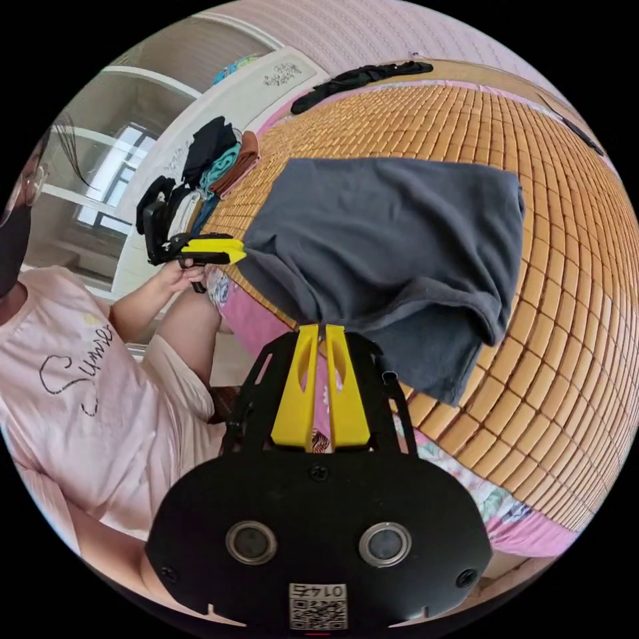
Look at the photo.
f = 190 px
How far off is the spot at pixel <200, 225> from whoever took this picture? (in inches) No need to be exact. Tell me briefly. It's about 28 inches away.
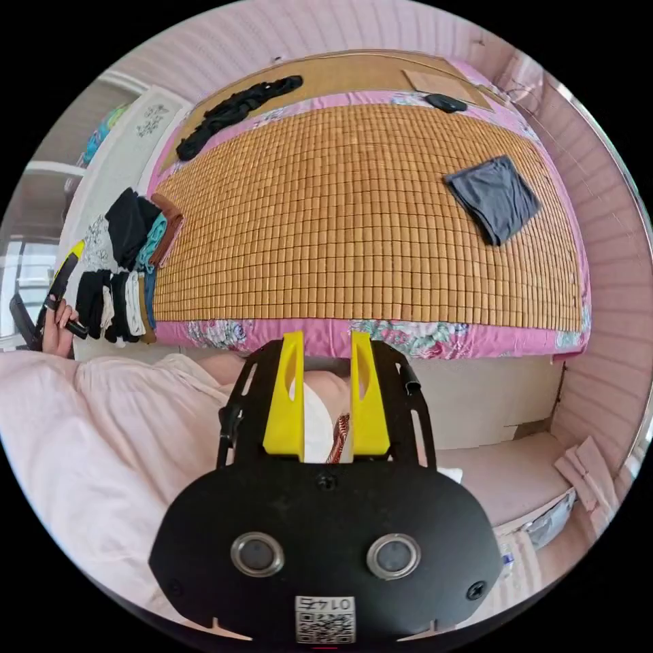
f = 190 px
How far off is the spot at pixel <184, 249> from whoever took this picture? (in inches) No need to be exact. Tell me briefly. It's about 24 inches away.
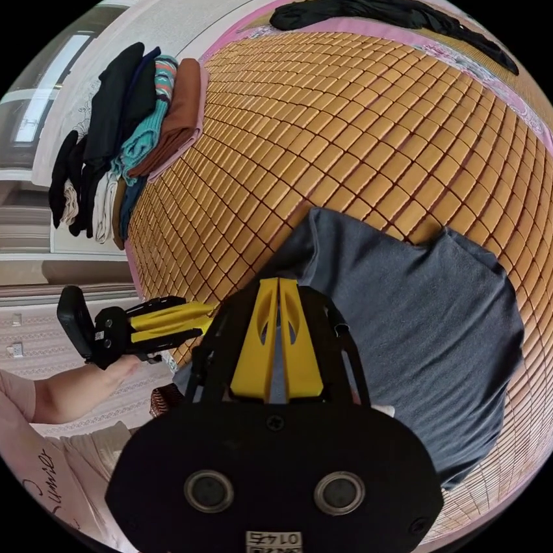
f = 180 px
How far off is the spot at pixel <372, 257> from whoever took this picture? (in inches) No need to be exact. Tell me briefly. It's about 7 inches away.
